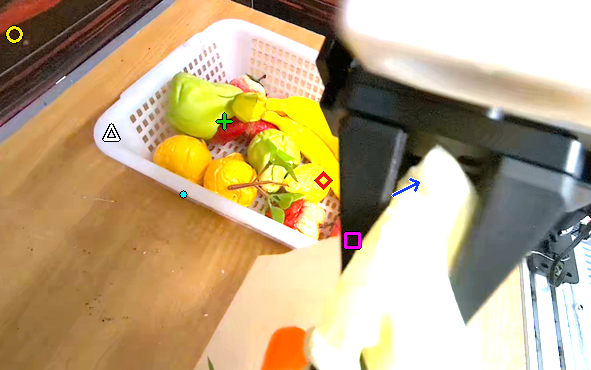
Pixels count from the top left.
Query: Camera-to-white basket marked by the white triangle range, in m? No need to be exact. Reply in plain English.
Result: 0.35 m from the camera.
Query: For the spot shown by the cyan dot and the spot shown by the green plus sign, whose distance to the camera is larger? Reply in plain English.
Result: The spot shown by the green plus sign is more distant.
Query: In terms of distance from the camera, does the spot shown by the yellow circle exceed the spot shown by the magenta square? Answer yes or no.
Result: yes
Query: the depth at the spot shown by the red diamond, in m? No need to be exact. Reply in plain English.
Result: Approximately 0.40 m.
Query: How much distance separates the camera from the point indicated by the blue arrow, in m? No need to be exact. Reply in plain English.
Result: I'd say 0.09 m.
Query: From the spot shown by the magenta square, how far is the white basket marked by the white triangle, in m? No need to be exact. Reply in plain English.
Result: It comes to 0.33 m.
